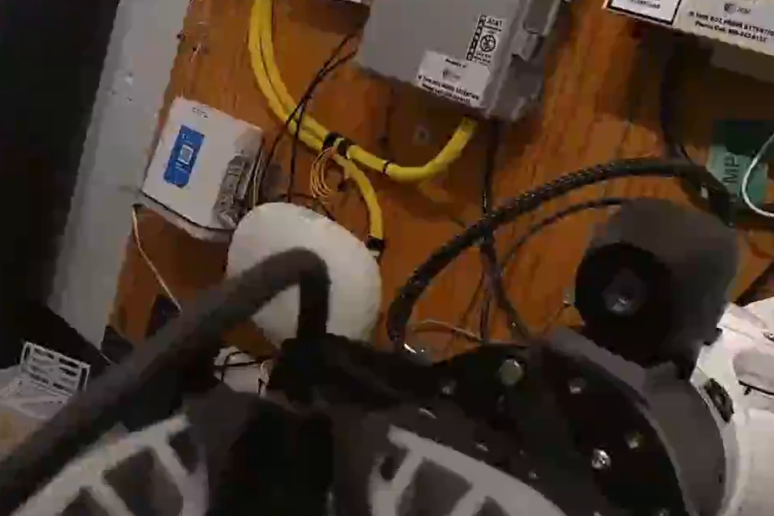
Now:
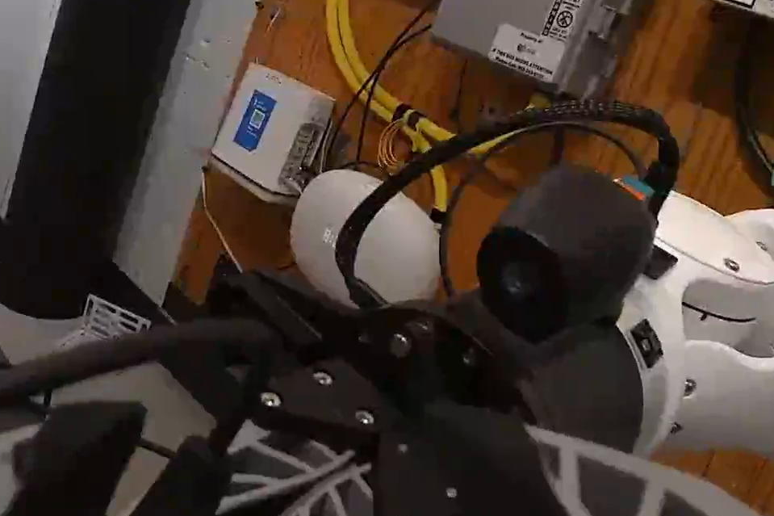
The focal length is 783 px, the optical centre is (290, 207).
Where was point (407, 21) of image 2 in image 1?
[331, 49]
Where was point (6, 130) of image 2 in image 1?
out of view
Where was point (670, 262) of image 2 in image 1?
moved
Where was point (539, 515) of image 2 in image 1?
on the gripper
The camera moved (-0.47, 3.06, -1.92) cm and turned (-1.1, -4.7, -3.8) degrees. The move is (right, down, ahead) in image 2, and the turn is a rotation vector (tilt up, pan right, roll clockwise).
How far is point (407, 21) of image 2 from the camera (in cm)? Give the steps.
In image 1: (331, 49)
Lens distortion: small
Without the rotation = (331, 49) rotated by (1.1, 4.7, 3.8) degrees = (407, 37)
Parallax in y = 37 - 21 = 16 px
Pixels from centre = 37 - 207 = -170 px
Depth = (focal length · move down - pixels from centre · move ahead) / parallax = (783 · 3.06 - (-170) · (-1.92)) / 16 = (2395.98 - 326.4) / 16 = 2069.58 / 16 = 129.3 cm
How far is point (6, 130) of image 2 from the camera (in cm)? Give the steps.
In image 1: out of view, so can't triangulate
Estimated depth ≈ 183.4 cm
